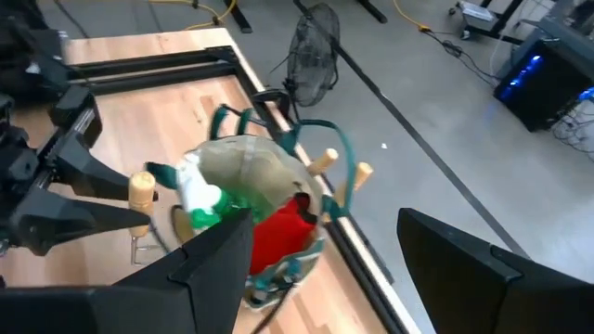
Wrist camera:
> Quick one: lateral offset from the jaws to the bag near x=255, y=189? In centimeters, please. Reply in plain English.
To line the gripper up with the bag near x=255, y=189, it needs to move 7.6 centimeters left.
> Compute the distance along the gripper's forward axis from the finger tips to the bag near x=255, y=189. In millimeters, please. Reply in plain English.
Projected onto the approach axis, the distance from the fingertips to the bag near x=255, y=189 comes to 284 millimeters.
